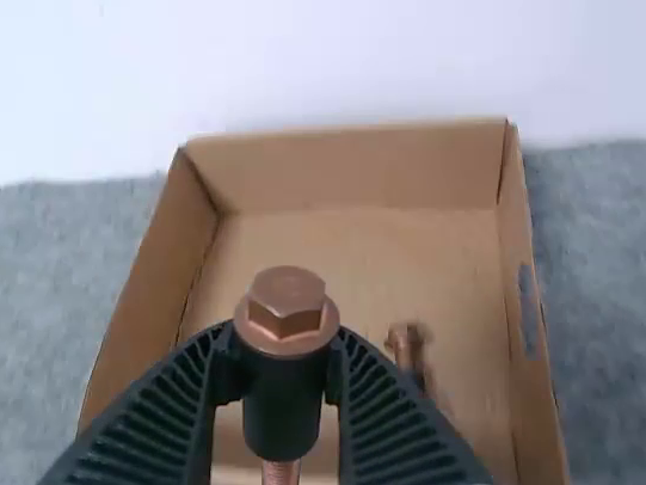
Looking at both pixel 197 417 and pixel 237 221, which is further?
pixel 237 221

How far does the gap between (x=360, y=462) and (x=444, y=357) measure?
20.4cm

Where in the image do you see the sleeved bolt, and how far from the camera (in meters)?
[282, 392], 0.118 meters

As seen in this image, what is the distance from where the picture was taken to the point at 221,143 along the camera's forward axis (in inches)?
12.46

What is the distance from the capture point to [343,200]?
34.4cm

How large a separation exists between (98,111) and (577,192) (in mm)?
312

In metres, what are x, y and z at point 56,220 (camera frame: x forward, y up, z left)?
(0.396, 0.016, 0.197)

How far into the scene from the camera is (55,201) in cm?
40.8

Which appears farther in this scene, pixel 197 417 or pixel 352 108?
pixel 352 108

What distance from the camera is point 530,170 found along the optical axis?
0.347 metres

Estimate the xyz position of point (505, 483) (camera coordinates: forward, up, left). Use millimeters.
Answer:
(244, -108, -82)

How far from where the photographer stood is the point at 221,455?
0.272 meters

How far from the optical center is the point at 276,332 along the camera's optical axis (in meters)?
0.111

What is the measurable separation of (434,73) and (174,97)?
0.538ft

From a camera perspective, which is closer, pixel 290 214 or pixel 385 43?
pixel 385 43

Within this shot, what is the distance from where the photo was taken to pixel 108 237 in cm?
37.7

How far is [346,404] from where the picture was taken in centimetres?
10.2

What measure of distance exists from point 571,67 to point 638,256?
11.2 centimetres
